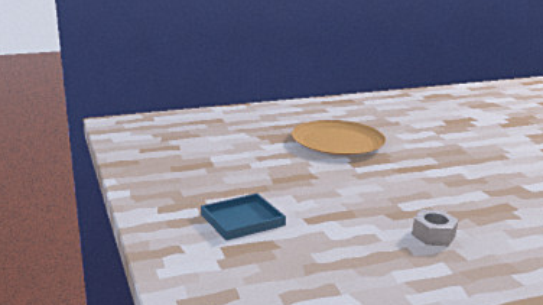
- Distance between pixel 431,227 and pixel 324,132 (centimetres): 31.5
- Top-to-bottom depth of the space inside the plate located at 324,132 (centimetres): 0.8
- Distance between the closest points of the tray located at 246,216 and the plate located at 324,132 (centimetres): 15.5
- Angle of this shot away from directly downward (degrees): 67
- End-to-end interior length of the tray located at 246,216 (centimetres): 6.7
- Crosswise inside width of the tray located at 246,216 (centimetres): 5.7
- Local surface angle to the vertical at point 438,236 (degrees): 1
